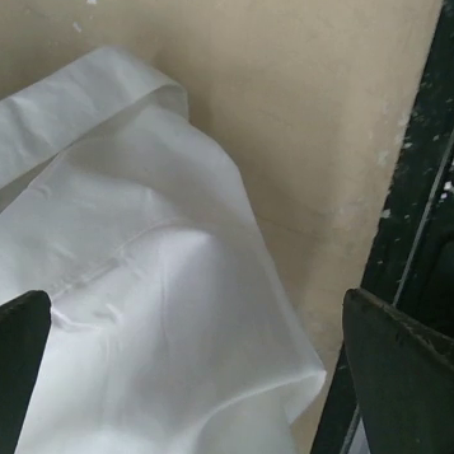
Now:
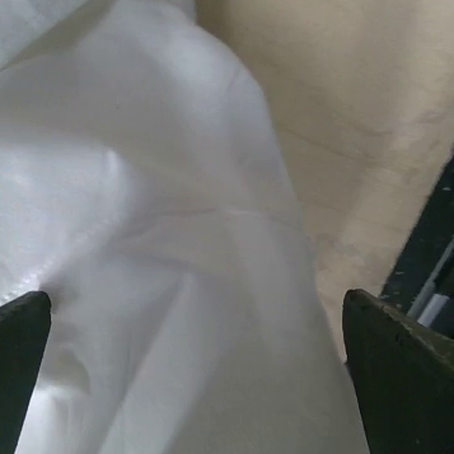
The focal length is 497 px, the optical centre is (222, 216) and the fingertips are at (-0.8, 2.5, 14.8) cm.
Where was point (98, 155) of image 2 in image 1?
[140, 191]
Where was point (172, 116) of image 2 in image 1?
[179, 176]
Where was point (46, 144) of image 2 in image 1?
[105, 181]
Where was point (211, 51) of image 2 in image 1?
[204, 142]
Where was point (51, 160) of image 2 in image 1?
[110, 194]
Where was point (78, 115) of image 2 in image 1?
[121, 169]
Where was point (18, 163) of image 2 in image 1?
[89, 194]
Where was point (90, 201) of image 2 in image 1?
[132, 214]
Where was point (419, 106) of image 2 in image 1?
[348, 192]
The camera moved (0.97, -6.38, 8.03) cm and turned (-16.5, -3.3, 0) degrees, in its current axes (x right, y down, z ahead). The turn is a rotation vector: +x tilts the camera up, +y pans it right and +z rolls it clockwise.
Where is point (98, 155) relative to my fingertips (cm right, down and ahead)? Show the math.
Same point in image 1: (140, 191)
Lens distortion: small
Without the rotation = (140, 191) rotated by (16.5, 3.3, 0) degrees = (165, 42)
Parallax in y = 42 - 155 = -113 px
Pixels from centre = 42 - 216 = -174 px
Depth = (focal length * move down - pixels from centre * move ahead) / parallax = (497 * (-6.38) - (-174) * 8.03) / (-113) = (-3170.86 - (-1397.22)) / (-113) = -1773.64 / (-113) = 15.7 cm
Right of the camera = (x - centre x) * depth / focal length = (98 - 222) * 15.7 / 497 = -3.9 cm
Down from the camera = (y - centre y) * depth / focal length = (155 - 216) * 15.7 / 497 = -1.9 cm
Offset = (right, down, depth) - fingertips = (-3.9, -1.9, 15.7) - (-0.8, 2.5, 14.8) = (-3.1, -4.4, 0.9) cm
Would the fingertips close on that exact spot? no
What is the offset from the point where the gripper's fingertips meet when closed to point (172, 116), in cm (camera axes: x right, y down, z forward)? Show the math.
Same point in image 1: (179, 176)
Lens distortion: small
Without the rotation = (179, 176) rotated by (16.5, 3.3, 0) degrees = (206, 25)
Parallax in y = 25 - 116 = -91 px
Pixels from centre = 25 - 216 = -191 px
Depth = (focal length * move down - pixels from centre * move ahead) / parallax = (497 * (-6.38) - (-191) * 8.03) / (-91) = (-3170.86 - (-1533.73)) / (-91) = -1637.13 / (-91) = 18.0 cm
Right of the camera = (x - centre x) * depth / focal length = (172 - 222) * 18.0 / 497 = -1.8 cm
Down from the camera = (y - centre y) * depth / focal length = (116 - 216) * 18.0 / 497 = -3.6 cm
Offset = (right, down, depth) - fingertips = (-1.8, -3.6, 18.0) - (-0.8, 2.5, 14.8) = (-1.0, -6.1, 3.2) cm
Would the fingertips close on that exact spot? no
